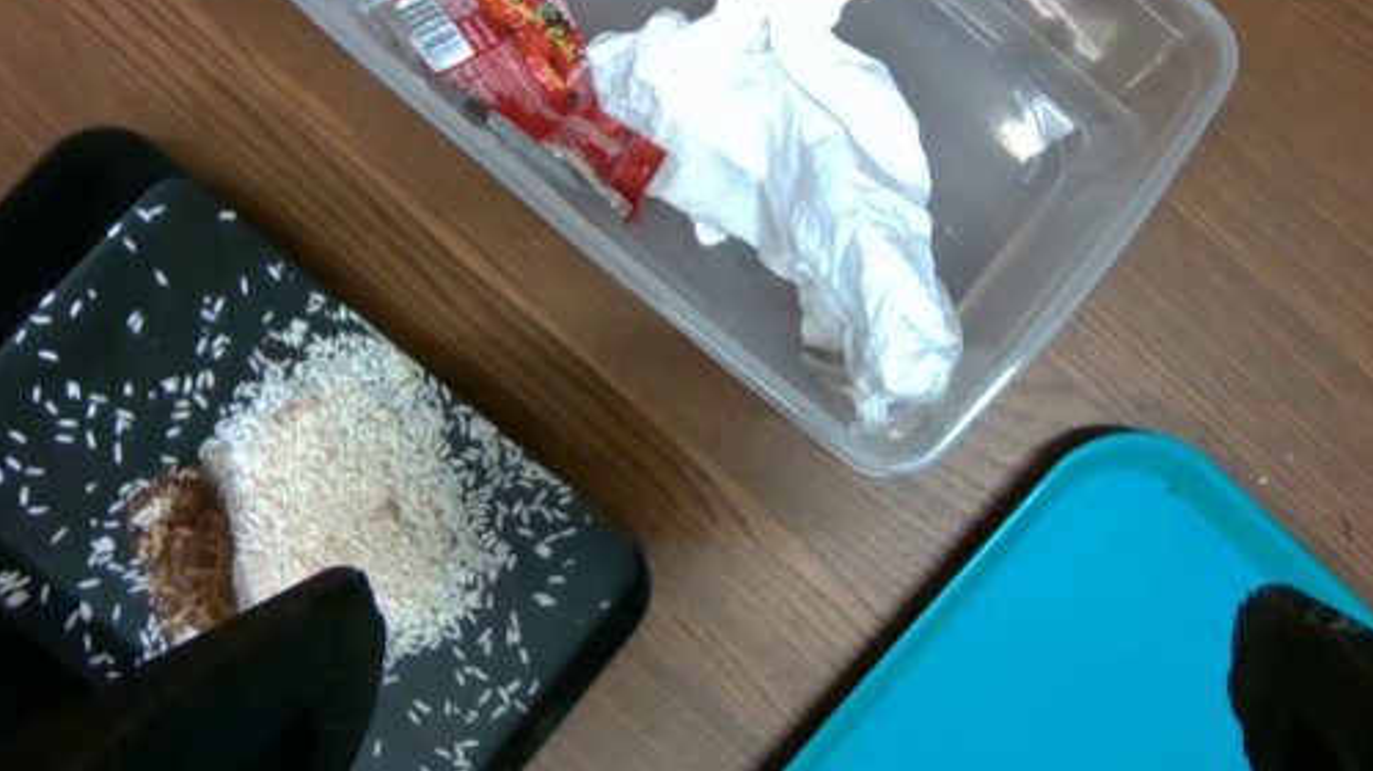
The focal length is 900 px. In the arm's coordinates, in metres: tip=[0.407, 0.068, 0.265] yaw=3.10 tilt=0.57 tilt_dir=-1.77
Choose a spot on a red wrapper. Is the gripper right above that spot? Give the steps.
Red wrapper: at (482, 6)
Going straight down, the gripper lands at: (741, 458)
Offset right in the picture ≈ -0.105 m
Offset up in the picture ≈ 0.176 m
Picture right, in the arm's axes = (cos(yaw), sin(yaw)) = (cos(3.10), sin(3.10)) = (-0.999, 0.042)
Picture up, in the arm's axes = (-sin(yaw), cos(yaw)) = (-0.042, -0.999)
Move = offset right · picture right + offset up · picture up = -0.105 · (-0.999, 0.042) + 0.176 · (-0.042, -0.999) = (0.098, -0.180) m
Goal = tip + move = (0.407, 0.068) + (0.098, -0.180) = (0.505, -0.112) m
Length of the move = √(0.098² + (-0.180)²) = 0.205 m
Lined up (within 0.02 m)? 0.205 ≥ 0.02, so no
